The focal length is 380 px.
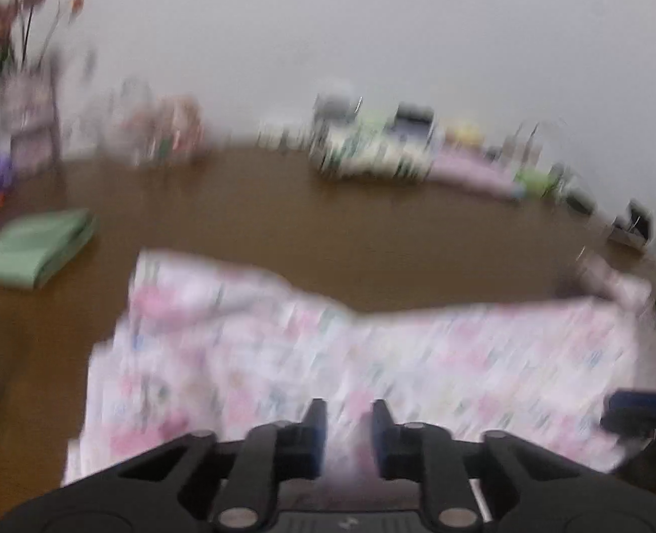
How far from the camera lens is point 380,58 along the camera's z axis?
2.228 ft

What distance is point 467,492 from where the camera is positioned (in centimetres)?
6.2

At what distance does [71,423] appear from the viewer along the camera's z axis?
0.167 meters

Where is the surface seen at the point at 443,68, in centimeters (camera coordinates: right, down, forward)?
(23.3, -42.9, 69.3)

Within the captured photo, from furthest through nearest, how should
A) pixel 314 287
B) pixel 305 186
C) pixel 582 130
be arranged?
pixel 582 130, pixel 305 186, pixel 314 287

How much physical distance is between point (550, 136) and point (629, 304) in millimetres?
618

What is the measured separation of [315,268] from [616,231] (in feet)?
1.953

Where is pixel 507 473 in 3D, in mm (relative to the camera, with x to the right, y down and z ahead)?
(40, 45, 67)

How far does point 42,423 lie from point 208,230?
0.812ft

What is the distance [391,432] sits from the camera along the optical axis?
4.09 inches

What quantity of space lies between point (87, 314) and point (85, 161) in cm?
51.8

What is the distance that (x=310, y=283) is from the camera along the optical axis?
303 millimetres

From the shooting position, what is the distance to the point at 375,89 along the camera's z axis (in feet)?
2.341

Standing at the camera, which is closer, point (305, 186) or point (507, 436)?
point (507, 436)

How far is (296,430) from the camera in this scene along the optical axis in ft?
0.336

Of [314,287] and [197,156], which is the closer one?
[314,287]

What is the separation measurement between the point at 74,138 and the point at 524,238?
884mm

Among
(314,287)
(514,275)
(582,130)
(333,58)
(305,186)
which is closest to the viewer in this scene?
(314,287)

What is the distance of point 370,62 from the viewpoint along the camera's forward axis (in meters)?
0.682

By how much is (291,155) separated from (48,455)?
0.572 metres

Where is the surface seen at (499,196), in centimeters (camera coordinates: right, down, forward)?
(28.8, -12.8, 58.6)

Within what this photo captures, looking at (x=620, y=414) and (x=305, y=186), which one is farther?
(x=305, y=186)

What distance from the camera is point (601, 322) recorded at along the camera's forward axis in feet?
0.841
